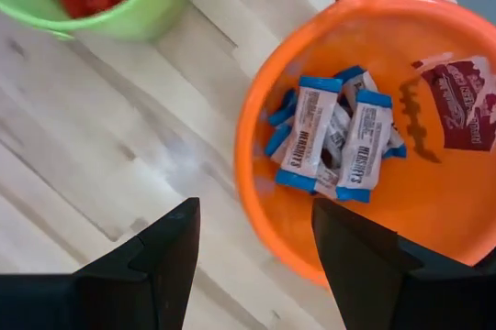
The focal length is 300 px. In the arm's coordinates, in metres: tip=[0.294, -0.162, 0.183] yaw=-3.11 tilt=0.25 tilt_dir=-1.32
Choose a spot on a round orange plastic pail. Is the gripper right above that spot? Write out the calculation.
Round orange plastic pail: at (440, 211)
Where the gripper would land: (260, 185)
Offset right in the image ≈ 0.126 m
Offset up in the image ≈ -0.024 m
Image right, in the arm's axes = (cos(yaw), sin(yaw)) = (cos(-3.11), sin(-3.11)) = (-1.000, -0.032)
Image up, in the arm's axes = (-sin(yaw), cos(yaw)) = (0.032, -1.000)
Move = offset right × image right + offset up × image up = 0.126 × (-1.000, -0.032) + (-0.024) × (0.032, -1.000) = (-0.127, 0.020) m
Goal = tip + move = (0.294, -0.162) + (-0.127, 0.020) = (0.167, -0.142) m
Distance to move = √((-0.127)² + 0.020²) = 0.129 m
Lined up (within 0.02 m)? 0.129 ≥ 0.02, so no
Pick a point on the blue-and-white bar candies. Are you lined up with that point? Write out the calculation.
Blue-and-white bar candies: at (333, 137)
Where the gripper would land: (260, 185)
Offset right in the image ≈ 0.065 m
Offset up in the image ≈ 0.025 m
Image right, in the arm's axes = (cos(yaw), sin(yaw)) = (cos(-3.11), sin(-3.11)) = (-1.000, -0.032)
Image up, in the arm's axes = (-sin(yaw), cos(yaw)) = (0.032, -1.000)
Move = offset right × image right + offset up × image up = 0.065 × (-1.000, -0.032) + 0.025 × (0.032, -1.000) = (-0.064, -0.027) m
Goal = tip + move = (0.294, -0.162) + (-0.064, -0.027) = (0.230, -0.189) m
Distance to move = √((-0.064)² + (-0.027)²) = 0.069 m
Lined up (within 0.02 m)? 0.069 ≥ 0.02, so no
